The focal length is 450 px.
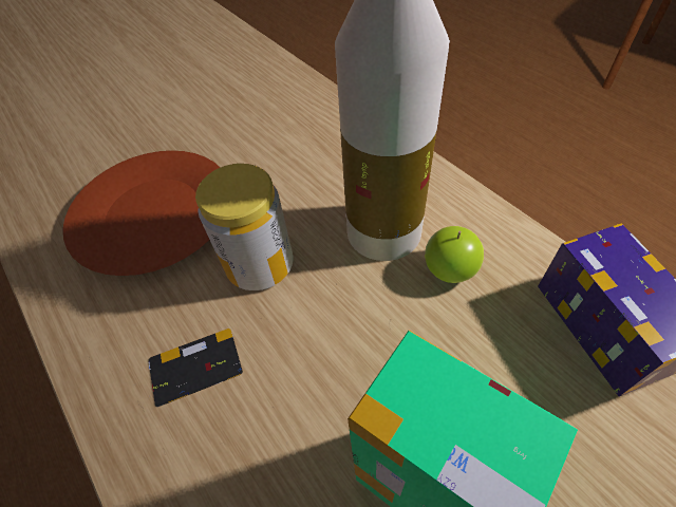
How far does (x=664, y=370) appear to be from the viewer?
0.375 metres

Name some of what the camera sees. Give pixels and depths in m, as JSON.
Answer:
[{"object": "card", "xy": [193, 367], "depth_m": 0.447}, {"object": "plate", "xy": [138, 214], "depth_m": 0.569}, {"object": "box", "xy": [616, 305], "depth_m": 0.376}, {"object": "jar", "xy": [245, 225], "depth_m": 0.411}]

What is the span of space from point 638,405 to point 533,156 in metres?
1.221

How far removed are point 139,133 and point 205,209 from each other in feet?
1.148

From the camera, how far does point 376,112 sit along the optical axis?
352 millimetres

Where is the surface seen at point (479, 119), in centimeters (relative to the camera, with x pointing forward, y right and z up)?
(160.0, 50.1, 47.4)

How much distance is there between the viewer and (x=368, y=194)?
0.430m

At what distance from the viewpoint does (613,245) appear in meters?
0.412

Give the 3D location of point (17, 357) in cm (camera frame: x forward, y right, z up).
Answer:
(115.2, -82.0, -26.6)

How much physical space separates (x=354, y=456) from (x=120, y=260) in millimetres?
361

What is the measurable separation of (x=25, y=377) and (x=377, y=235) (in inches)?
42.94

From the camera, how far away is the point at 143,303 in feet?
1.625

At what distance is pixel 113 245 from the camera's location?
540 millimetres

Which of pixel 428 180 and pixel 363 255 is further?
pixel 363 255

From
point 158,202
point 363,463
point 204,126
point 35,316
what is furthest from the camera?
point 204,126

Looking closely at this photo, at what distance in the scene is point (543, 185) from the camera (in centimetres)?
139.7

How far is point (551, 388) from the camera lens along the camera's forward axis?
415 millimetres

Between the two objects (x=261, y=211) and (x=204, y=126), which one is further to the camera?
(x=204, y=126)
